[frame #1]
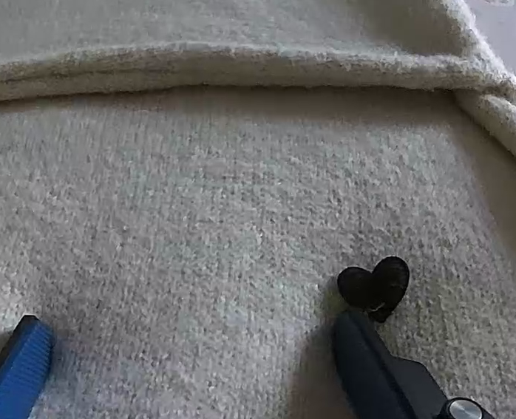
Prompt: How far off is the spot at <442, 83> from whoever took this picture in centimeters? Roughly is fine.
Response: 16 cm.

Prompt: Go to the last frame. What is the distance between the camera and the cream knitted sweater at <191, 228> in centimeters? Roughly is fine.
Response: 13 cm.

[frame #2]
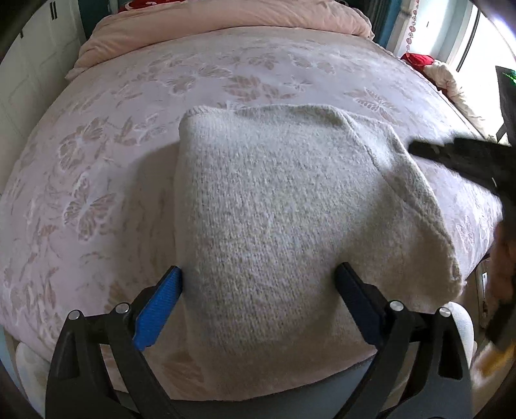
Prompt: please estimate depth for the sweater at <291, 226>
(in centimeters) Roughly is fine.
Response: 12 cm.

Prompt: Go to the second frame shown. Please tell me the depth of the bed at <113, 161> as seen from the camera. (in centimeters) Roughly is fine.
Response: 21 cm.

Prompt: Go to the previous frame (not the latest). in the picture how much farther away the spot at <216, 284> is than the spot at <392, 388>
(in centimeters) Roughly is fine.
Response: 3 cm.

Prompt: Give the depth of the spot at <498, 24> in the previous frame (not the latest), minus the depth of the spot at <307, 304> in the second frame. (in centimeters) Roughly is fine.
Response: 14 cm.

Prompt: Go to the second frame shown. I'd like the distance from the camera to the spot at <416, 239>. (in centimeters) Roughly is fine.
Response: 12 cm.

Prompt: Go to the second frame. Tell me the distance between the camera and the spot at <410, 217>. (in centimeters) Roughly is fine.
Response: 13 cm.

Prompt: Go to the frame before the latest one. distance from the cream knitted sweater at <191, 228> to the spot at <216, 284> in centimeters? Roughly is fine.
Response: 2 cm.

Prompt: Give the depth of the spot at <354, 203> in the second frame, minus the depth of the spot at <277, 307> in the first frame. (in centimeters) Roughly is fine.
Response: 2 cm.

